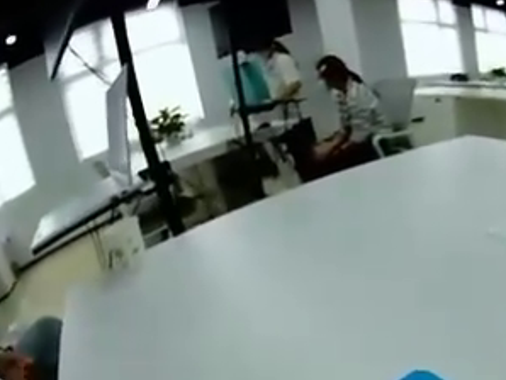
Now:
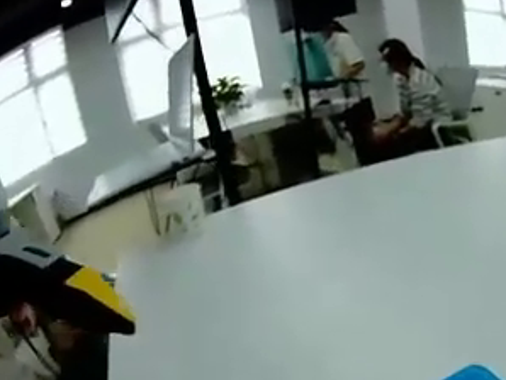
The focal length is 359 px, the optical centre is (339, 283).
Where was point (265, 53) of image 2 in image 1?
[206, 81]
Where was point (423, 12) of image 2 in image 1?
[359, 27]
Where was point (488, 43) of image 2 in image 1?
[425, 52]
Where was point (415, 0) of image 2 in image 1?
[351, 16]
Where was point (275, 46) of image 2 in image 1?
[214, 73]
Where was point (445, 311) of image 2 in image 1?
[391, 320]
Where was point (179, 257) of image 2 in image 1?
[123, 292]
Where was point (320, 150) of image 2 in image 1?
[263, 174]
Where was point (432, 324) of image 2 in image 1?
[378, 335]
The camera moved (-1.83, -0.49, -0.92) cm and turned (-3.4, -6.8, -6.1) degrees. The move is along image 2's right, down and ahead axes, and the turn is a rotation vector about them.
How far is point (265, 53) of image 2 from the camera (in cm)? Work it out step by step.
In image 1: (206, 81)
Lens distortion: too large to triangulate
Depth ≈ 344.8 cm
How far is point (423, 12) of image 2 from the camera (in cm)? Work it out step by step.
In image 1: (359, 27)
Lens distortion: too large to triangulate
Depth ≈ 283.2 cm
